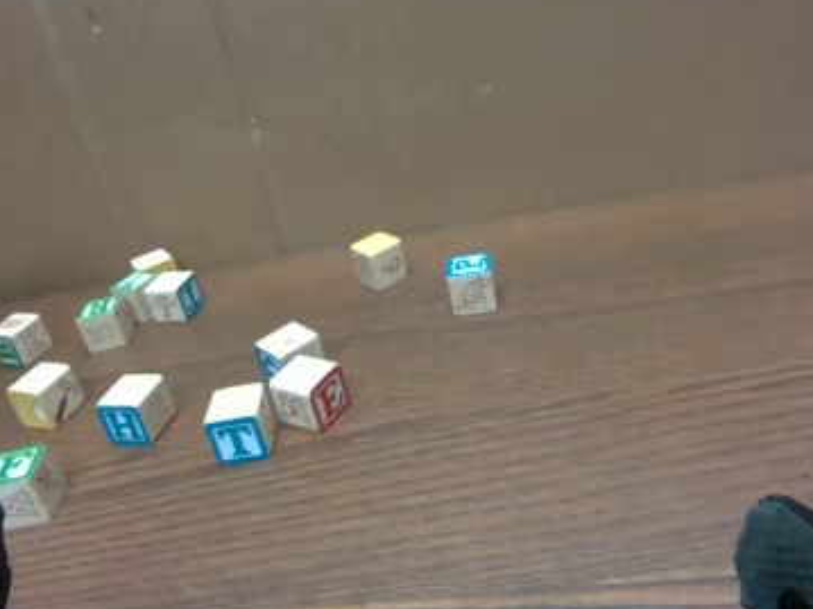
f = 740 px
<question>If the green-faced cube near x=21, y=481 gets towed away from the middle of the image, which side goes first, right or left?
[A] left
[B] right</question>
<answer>A</answer>
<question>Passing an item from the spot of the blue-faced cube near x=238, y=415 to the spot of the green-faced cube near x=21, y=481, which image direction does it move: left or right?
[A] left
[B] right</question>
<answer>A</answer>
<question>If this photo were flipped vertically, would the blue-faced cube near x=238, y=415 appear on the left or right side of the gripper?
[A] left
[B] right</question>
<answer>A</answer>
